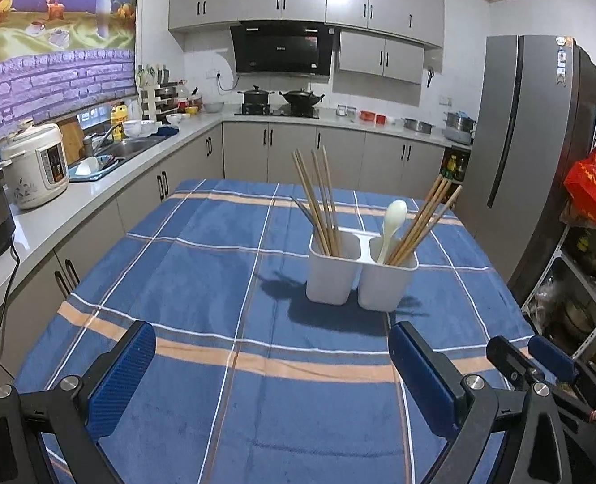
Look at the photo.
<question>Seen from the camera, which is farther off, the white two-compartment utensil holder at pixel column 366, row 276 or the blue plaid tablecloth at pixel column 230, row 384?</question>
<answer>white two-compartment utensil holder</answer>
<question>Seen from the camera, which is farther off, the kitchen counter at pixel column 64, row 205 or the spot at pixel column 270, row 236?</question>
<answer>kitchen counter at pixel column 64, row 205</answer>
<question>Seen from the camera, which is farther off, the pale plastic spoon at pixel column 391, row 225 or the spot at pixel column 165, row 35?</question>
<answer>spot at pixel column 165, row 35</answer>
